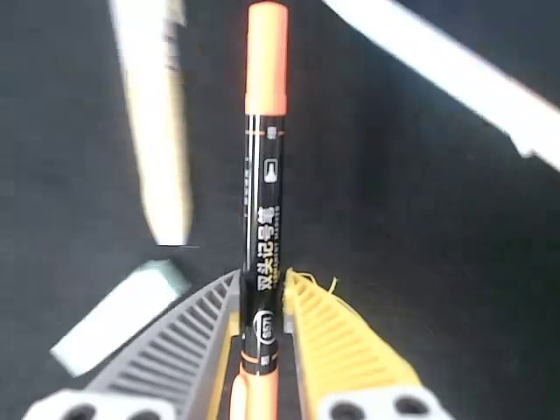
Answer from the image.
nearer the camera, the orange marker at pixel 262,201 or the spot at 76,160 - The orange marker at pixel 262,201
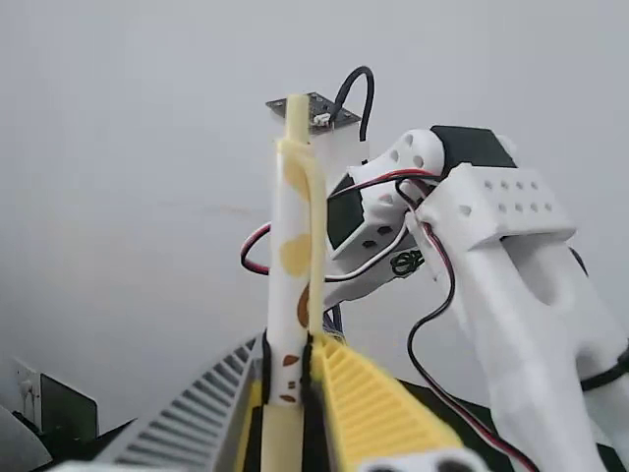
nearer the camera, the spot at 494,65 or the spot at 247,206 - The spot at 494,65
